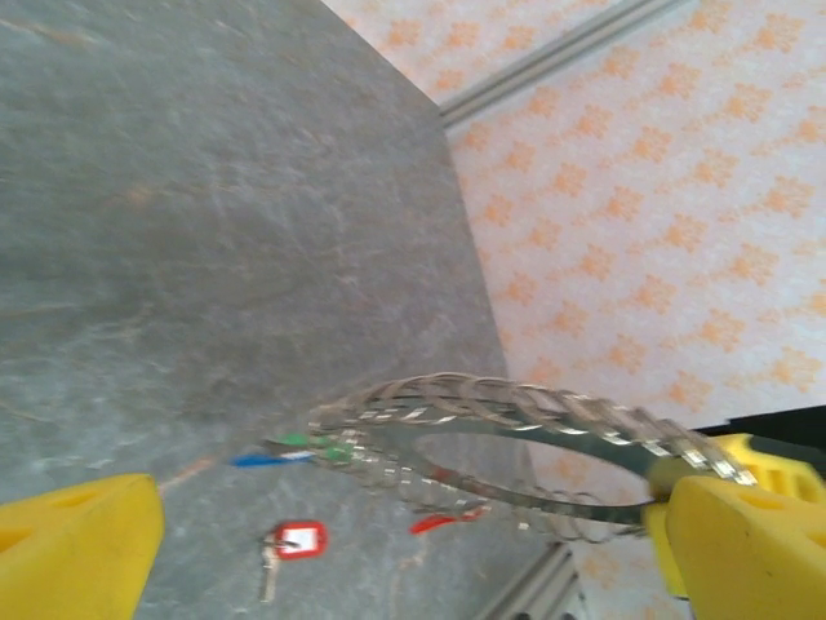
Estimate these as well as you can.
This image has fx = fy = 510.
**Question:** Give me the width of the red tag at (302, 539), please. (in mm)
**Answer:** About 23 mm

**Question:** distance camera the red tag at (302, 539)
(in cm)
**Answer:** About 33.5 cm

